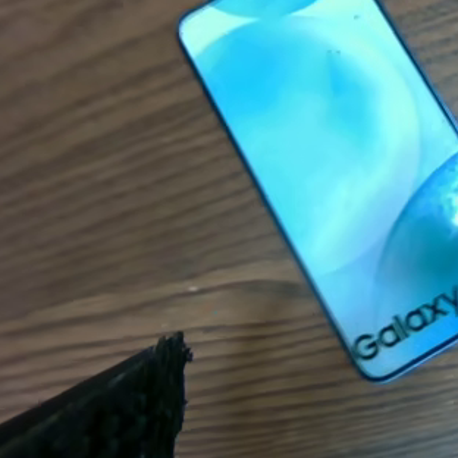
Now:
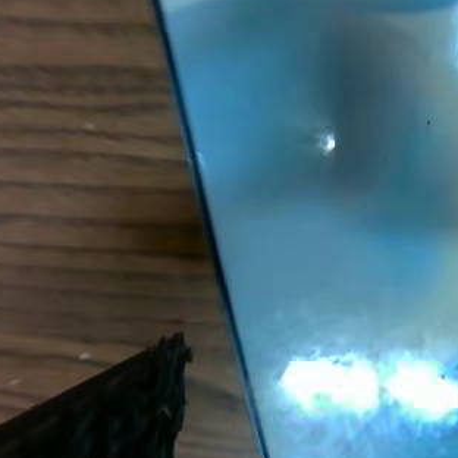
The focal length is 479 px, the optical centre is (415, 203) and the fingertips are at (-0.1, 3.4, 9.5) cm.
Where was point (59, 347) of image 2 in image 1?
[176, 287]
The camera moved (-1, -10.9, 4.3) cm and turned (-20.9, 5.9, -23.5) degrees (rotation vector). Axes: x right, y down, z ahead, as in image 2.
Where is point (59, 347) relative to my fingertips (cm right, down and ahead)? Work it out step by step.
Match in image 1: (176, 287)
Lens distortion: small
With the camera's turn undone = (176, 287) rotated by (20.9, -5.9, 23.5) degrees = (122, -11)
Shift in y = -11 − 347 = -358 px
Pixels from centre = -11 − 203 = -214 px
Depth = (focal length × move down − pixels from centre × move ahead) / shift = (479 × (-10.9) − (-214) × 4.3) / (-358) = (-5221.1 − (-920.2)) / (-358) = -4300.9 / (-358) = 12.0 cm
Right of the camera = (x − centre x) × depth / focal length = (59 − 415) × 12.0 / 479 = -8.9 cm
Down from the camera = (y − centre y) × depth / focal length = (347 − 203) × 12.0 / 479 = 3.6 cm
From the fingertips = (right, down, depth) − fingertips = (-8.9, 3.6, 12.0) − (-0.1, 3.4, 9.5) = (-8.8, 0.2, 2.5) cm
Between the fingers? no
